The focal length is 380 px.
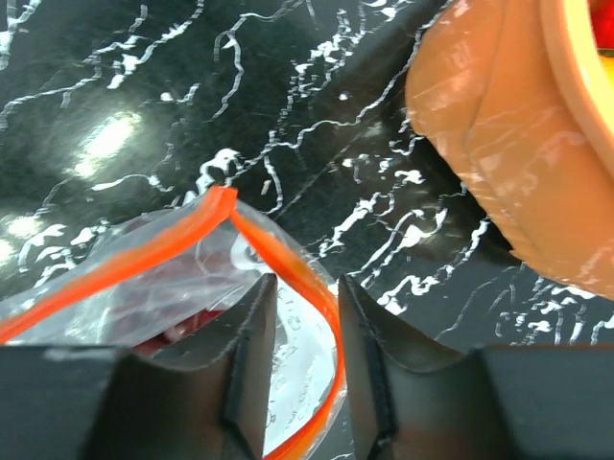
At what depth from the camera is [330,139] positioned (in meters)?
0.283

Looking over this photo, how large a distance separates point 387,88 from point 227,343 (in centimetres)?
25.9

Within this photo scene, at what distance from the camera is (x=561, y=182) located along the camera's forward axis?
0.613 ft

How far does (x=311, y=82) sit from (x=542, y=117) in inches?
6.39

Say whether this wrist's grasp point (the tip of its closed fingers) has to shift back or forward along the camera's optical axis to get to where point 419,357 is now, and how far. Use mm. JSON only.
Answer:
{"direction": "back", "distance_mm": 80}

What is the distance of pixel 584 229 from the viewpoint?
0.662 ft

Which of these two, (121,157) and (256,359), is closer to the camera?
(256,359)

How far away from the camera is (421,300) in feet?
1.028

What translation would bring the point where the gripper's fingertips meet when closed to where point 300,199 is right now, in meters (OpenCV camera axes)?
(-0.006, -0.045, 0.134)

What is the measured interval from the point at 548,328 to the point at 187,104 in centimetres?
36.3

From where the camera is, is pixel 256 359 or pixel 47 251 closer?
pixel 256 359

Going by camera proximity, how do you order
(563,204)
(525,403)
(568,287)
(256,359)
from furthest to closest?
(568,287)
(563,204)
(256,359)
(525,403)

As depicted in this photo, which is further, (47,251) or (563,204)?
(47,251)

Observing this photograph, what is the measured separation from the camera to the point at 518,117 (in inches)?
7.01

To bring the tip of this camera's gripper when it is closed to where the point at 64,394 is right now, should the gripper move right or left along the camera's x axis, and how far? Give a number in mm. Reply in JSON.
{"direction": "left", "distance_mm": 19}

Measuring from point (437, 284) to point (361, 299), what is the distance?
0.223 meters

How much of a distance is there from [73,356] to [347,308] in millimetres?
88

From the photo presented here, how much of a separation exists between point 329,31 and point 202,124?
4.54 inches

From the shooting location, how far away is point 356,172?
0.290m

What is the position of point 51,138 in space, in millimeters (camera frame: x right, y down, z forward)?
(-171, -63, 244)

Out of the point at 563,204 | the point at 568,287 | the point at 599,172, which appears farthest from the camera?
the point at 568,287

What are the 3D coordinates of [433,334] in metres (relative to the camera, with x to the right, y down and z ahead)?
(0.104, 0.086, 0.320)

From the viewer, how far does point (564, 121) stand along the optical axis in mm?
154

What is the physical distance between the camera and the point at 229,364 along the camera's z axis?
69 mm

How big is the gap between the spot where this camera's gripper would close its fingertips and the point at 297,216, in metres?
0.139

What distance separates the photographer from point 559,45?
0.130m

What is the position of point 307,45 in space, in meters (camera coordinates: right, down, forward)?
(-0.002, -0.137, 0.272)
